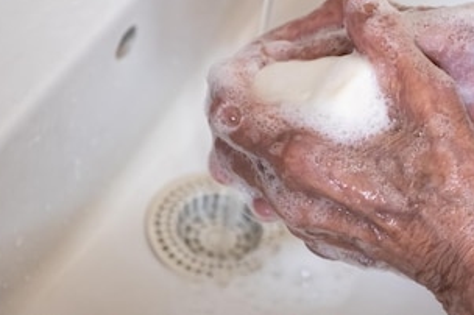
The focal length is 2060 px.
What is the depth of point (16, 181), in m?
1.07
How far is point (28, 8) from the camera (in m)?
1.10
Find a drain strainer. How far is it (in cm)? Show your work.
Pixel: (208, 230)
Opposite edges: (147, 211), (270, 247)
Span in the image = sqrt((270 - 147)^2 + (247 - 211)^2) = 128 px
Actual span: about 7.4 cm
Depth = focal length * actual span / span in the image = 2060 * 7.4 / 128 = 119.1 cm
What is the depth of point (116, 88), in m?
1.15
